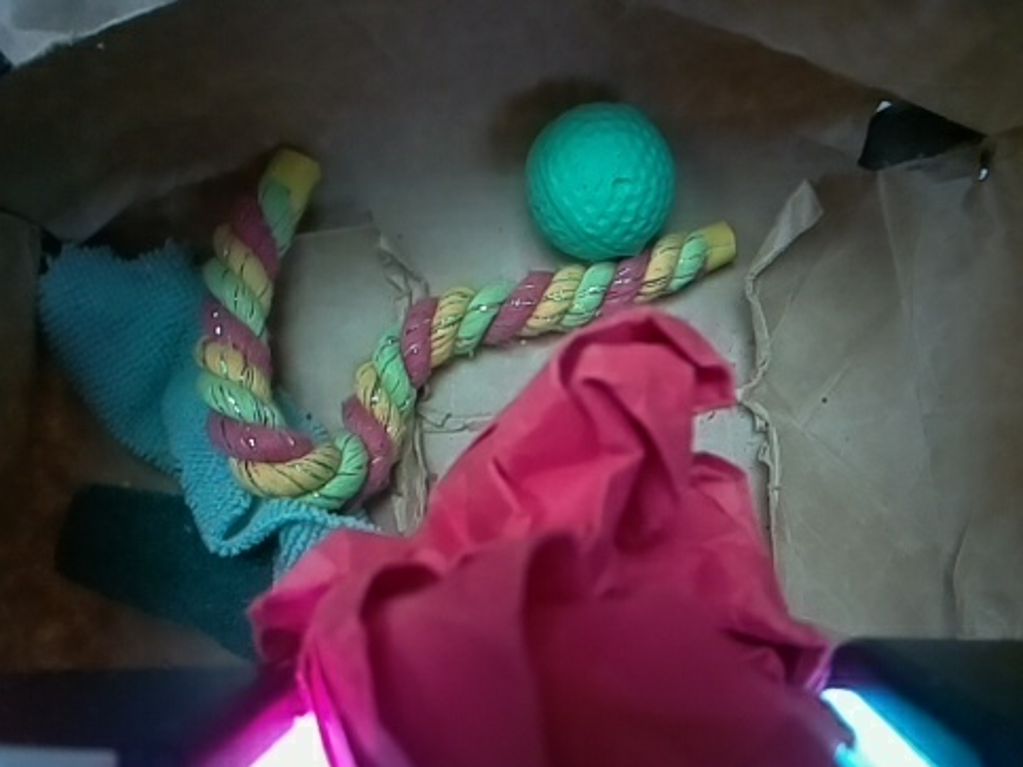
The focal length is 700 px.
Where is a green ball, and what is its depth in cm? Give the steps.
Location: (599, 182)
Endpoints: (600, 102), (600, 263)
Size in pixels = 263 - 102 = 161 px
True size ≈ 4.3 cm
Depth = focal length * true size / size in pixels = 700 * 4.3 / 161 = 18.7 cm
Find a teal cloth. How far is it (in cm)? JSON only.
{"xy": [119, 353], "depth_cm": 19.3}
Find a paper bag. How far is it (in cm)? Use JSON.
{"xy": [1005, 372], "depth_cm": 19.4}
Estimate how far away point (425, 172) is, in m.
0.215
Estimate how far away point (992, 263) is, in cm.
19.2
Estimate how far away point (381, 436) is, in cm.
19.4
